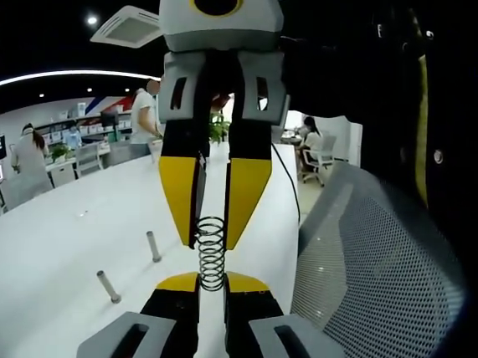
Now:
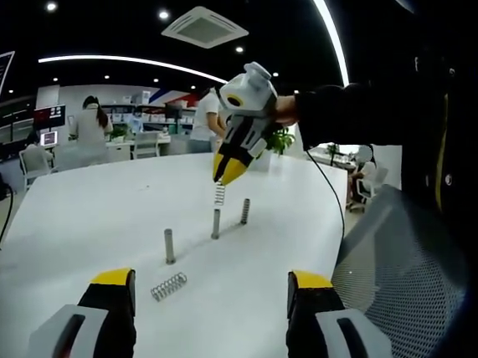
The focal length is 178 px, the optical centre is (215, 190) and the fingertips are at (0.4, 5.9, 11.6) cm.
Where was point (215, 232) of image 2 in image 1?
[156, 255]
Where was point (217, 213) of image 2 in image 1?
[151, 236]
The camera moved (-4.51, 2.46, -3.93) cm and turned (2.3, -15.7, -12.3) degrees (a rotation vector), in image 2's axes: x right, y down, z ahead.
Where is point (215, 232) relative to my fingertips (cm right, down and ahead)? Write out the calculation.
Same point in image 1: (156, 255)
Lens distortion: too large to triangulate
Estimated depth ≈ 33.0 cm
Right of the camera ≈ -0.1 cm
Down from the camera ≈ 8.1 cm
Offset = (right, down, depth) − fingertips = (-0.1, 8.1, 33.0) − (0.4, 5.9, 11.6) = (-0.5, 2.2, 21.4) cm
Would the fingertips close on that exact spot? no
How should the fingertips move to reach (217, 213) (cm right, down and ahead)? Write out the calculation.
Same point in image 1: (151, 236)
Lens distortion: too large to triangulate
Estimated depth ≈ 31.6 cm
Right of the camera ≈ 0.2 cm
Down from the camera ≈ 4.2 cm
Offset = (right, down, depth) − fingertips = (0.2, 4.2, 31.6) − (0.4, 5.9, 11.6) = (-0.2, -1.7, 20.0) cm
Would the fingertips close on that exact spot? no
